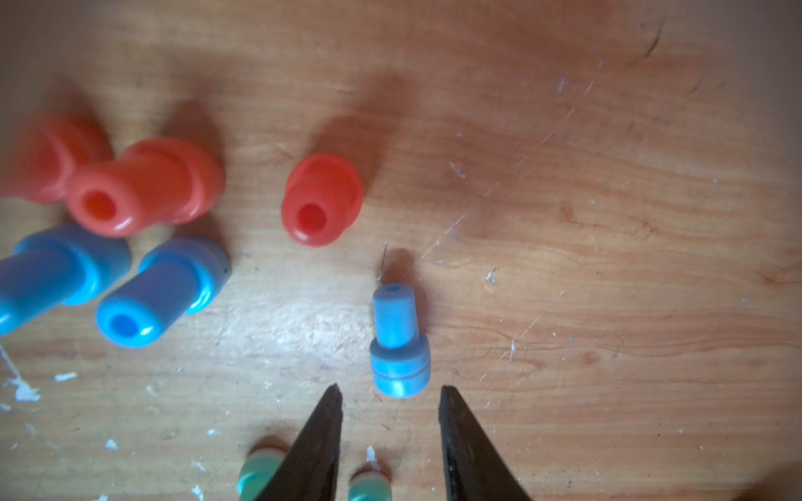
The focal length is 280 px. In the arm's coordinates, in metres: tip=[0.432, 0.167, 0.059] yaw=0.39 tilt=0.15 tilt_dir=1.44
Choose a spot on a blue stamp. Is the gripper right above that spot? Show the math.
Blue stamp: at (397, 342)
Spot straight below the gripper: (391, 360)
Error right in the picture ≈ 0.003 m
Error up in the picture ≈ 0.005 m
Picture right, in the arm's axes = (cos(yaw), sin(yaw)) = (cos(0.39), sin(0.39)) = (0.925, 0.380)
Picture up, in the arm's axes = (-sin(yaw), cos(yaw)) = (-0.380, 0.925)
Move = error right × picture right + error up × picture up = 0.003 × (0.925, 0.380) + 0.005 × (-0.380, 0.925) = (0.001, 0.006) m
Target = tip + move = (0.432, 0.167) + (0.001, 0.006) = (0.433, 0.173) m
Distance to move = √(0.001² + 0.006²) = 0.006 m
Lined up (within 0.02 m)? 0.006 < 0.02, so yes
